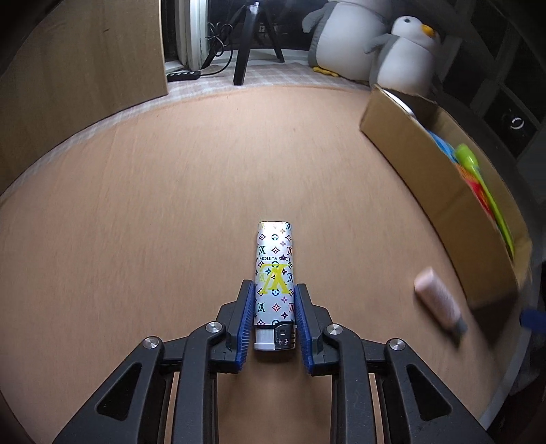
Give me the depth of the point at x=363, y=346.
7.0 cm
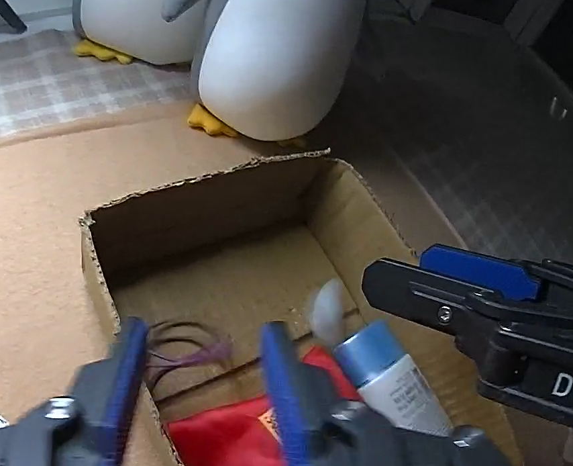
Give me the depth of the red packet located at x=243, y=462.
16.5 cm
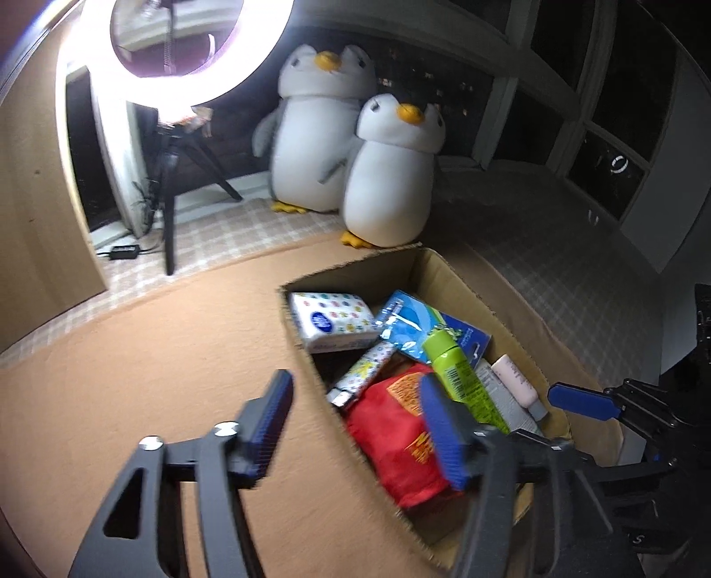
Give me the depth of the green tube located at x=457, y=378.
20.3 cm
